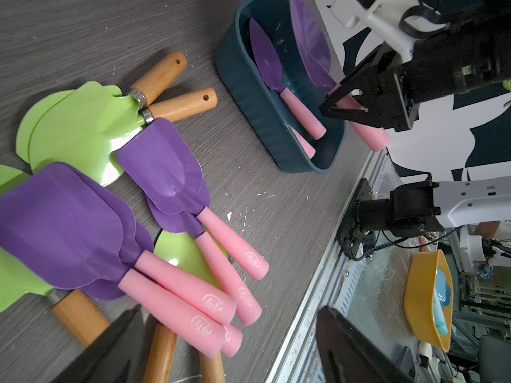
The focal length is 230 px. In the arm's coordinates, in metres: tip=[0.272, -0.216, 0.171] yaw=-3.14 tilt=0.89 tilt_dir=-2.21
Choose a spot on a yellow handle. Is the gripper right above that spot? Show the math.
Yellow handle: at (167, 71)
Going straight down, the gripper lands at: (141, 283)
Error right in the image ≈ 0.014 m
Error up in the image ≈ 0.200 m
Image right, in the arm's axes = (cos(yaw), sin(yaw)) = (cos(-3.14), sin(-3.14)) = (-1.000, -0.002)
Image up, in the arm's axes = (-sin(yaw), cos(yaw)) = (0.002, -1.000)
Move = error right * image right + error up * image up = 0.014 * (-1.000, -0.002) + 0.200 * (0.002, -1.000) = (-0.014, -0.200) m
New position = tip + move = (0.272, -0.216) + (-0.014, -0.200) = (0.258, -0.416) m
Distance to move = sqrt((-0.014)^2 + (-0.200)^2) = 0.200 m
Lined up (within 0.02 m)? 0.200 >= 0.02, so no
